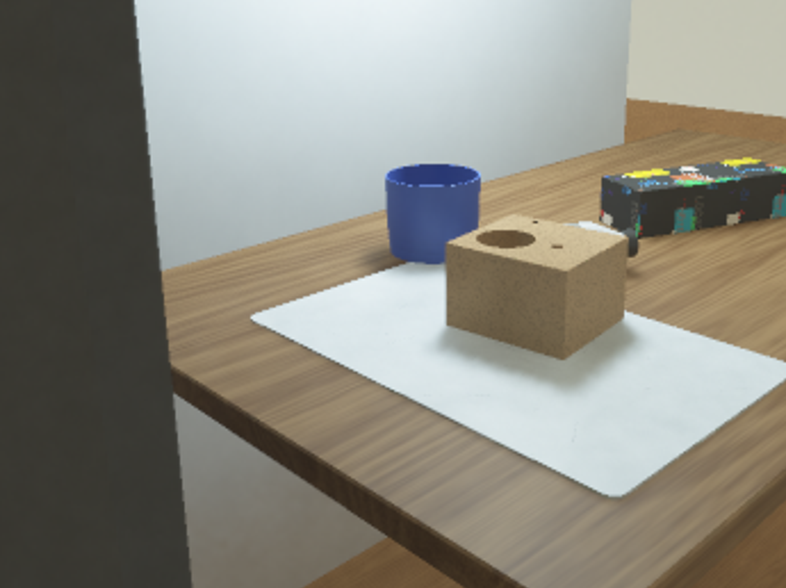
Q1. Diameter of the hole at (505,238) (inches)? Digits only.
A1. 2.1

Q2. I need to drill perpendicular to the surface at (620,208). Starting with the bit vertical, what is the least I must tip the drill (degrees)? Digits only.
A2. 90

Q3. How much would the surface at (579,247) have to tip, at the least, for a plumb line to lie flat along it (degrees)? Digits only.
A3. 89

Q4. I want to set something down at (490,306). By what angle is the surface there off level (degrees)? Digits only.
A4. 90

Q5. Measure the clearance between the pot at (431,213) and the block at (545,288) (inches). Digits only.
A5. 3.8

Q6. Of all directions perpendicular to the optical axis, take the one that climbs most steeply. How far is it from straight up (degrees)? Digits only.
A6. 22

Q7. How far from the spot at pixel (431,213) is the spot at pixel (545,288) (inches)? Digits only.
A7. 9.6

